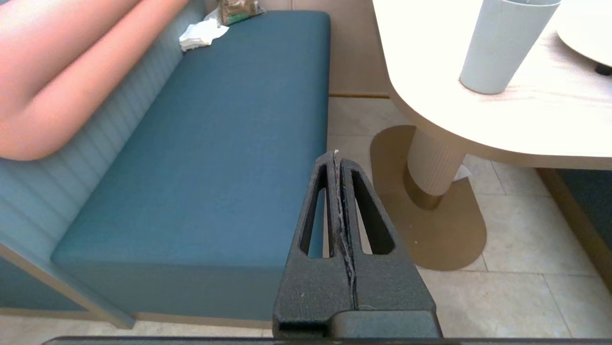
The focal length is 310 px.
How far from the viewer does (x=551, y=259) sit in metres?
1.098

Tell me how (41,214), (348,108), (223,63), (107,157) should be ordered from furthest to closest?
(348,108)
(223,63)
(107,157)
(41,214)

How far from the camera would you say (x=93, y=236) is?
57.9 centimetres

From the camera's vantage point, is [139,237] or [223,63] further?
[223,63]

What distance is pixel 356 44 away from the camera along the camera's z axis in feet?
5.025

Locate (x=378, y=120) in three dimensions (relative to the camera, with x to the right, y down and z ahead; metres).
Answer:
(0.363, -0.286, 1.594)

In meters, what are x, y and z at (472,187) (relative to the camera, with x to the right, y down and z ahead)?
(0.695, 0.044, 1.312)

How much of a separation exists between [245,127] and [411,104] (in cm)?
50.2

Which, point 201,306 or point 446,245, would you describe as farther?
point 446,245

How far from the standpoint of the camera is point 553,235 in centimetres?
115.8

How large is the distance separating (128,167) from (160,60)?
1.378 ft

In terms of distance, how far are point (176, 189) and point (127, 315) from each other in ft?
1.464

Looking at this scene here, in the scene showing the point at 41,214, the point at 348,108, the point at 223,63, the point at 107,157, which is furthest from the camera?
the point at 348,108

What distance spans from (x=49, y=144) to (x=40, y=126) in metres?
0.033

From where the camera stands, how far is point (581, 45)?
44.7cm

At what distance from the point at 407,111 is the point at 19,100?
0.562m

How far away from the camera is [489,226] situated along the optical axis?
1.192 metres

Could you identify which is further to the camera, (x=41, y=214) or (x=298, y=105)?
(x=298, y=105)

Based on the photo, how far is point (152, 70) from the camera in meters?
0.906

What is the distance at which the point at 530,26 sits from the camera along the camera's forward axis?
333 millimetres

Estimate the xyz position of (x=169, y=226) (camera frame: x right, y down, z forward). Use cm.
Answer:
(-26.2, 9.4, 59.3)

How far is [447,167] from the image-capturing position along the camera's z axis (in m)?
1.019

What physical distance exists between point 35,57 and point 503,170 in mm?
1572
